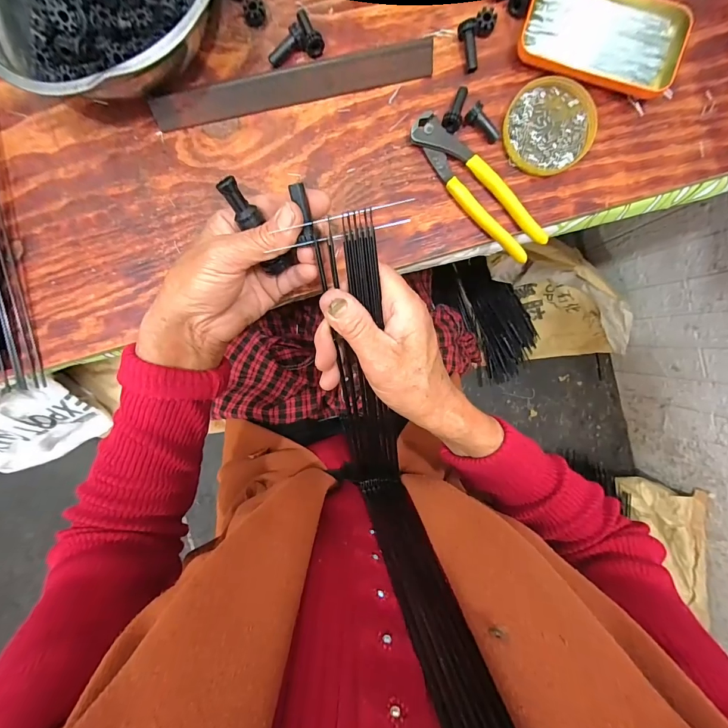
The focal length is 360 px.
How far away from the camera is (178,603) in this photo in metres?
0.158

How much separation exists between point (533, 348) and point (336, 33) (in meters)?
0.965

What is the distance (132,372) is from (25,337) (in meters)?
0.213

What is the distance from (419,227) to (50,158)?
1.218ft

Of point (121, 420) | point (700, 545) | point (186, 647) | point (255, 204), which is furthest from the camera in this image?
point (700, 545)

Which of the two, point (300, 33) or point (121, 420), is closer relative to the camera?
point (121, 420)

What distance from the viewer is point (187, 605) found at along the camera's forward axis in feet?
0.513

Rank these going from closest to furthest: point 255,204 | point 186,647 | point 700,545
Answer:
point 186,647 < point 255,204 < point 700,545

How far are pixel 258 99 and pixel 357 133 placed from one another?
0.321 ft

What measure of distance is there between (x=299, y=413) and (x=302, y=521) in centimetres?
29.3

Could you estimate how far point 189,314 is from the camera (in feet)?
0.791

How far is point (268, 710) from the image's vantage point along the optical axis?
4.92 inches

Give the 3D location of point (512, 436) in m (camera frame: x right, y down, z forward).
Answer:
(0.115, 0.056, 0.277)

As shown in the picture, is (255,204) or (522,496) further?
(522,496)

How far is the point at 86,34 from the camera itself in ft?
1.045

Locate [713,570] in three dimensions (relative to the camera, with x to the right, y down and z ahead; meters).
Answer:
(0.909, 0.539, 0.930)

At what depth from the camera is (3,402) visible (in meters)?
0.638

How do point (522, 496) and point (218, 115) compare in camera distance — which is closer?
point (522, 496)

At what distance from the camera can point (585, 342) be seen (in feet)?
3.525

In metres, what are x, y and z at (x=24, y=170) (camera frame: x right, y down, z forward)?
(-0.338, -0.192, 0.353)

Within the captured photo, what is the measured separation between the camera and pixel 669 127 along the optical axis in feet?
1.178

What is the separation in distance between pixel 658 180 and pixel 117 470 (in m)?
0.560

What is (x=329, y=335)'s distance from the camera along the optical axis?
0.259 m
